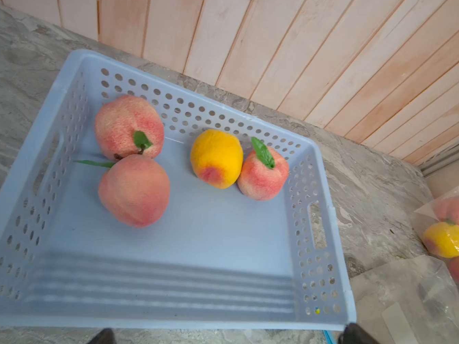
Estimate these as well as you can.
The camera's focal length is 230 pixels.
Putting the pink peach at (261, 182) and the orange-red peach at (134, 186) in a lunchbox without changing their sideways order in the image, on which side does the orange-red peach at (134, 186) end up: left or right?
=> Left.
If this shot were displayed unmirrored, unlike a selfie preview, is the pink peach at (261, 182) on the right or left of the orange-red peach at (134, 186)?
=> Right.
